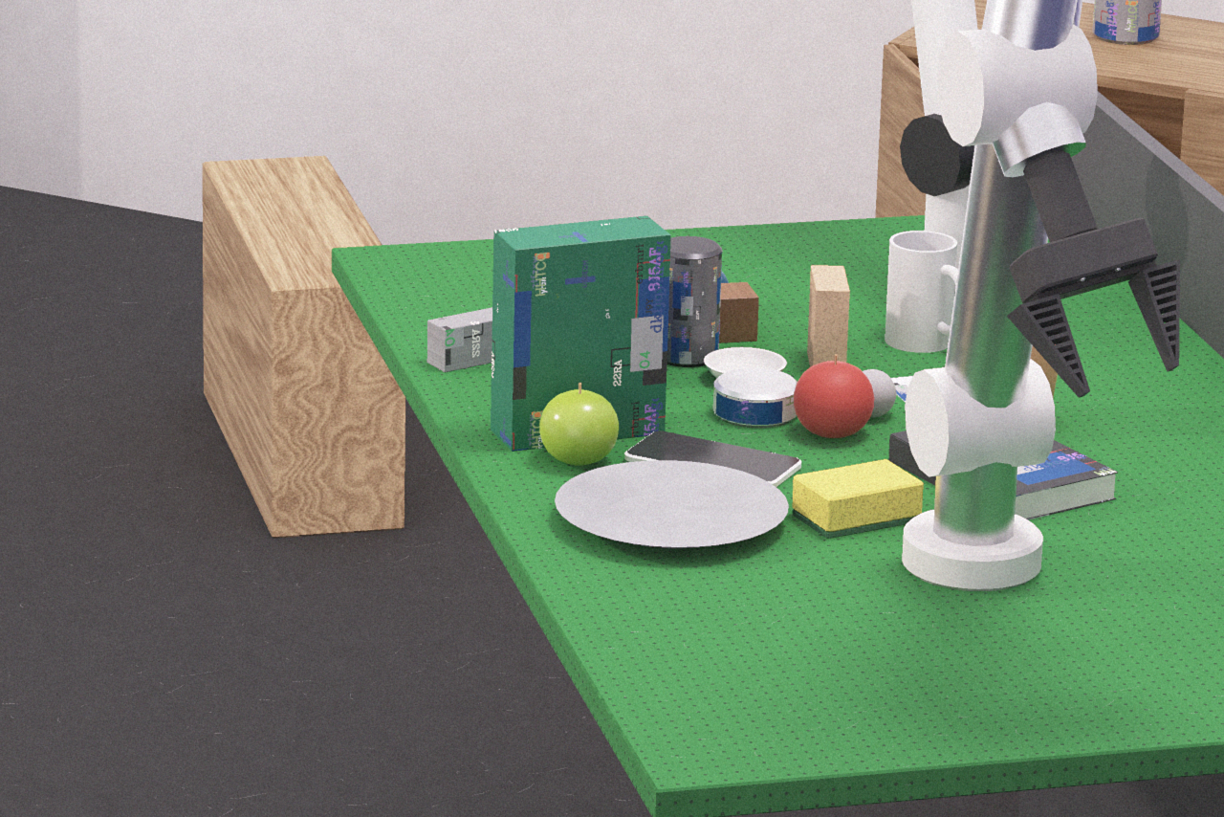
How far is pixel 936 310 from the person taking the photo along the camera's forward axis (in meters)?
4.716

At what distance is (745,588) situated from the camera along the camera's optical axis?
13.537 ft

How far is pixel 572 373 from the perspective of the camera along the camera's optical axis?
4.428 m

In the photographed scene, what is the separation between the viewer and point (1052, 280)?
12.519 ft

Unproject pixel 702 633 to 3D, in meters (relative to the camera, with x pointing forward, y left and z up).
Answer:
(4.028, -0.080, -0.198)

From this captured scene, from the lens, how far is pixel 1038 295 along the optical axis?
382.7 cm

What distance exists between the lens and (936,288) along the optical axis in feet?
15.443

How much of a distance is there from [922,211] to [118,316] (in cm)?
205.6

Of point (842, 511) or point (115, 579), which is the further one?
point (115, 579)

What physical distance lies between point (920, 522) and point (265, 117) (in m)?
3.785

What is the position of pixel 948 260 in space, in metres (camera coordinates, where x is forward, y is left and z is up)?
(4.704, -0.346, 0.152)

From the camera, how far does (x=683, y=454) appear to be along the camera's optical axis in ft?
14.481

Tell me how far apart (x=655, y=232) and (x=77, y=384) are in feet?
9.507

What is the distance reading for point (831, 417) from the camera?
4.451 m

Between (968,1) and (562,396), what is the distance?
67.9 cm

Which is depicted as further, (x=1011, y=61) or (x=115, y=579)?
(x=115, y=579)

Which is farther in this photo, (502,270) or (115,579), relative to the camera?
(115,579)

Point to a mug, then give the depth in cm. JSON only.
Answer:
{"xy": [920, 291], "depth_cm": 470.5}

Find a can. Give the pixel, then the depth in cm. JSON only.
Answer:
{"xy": [754, 398], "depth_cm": 449.6}
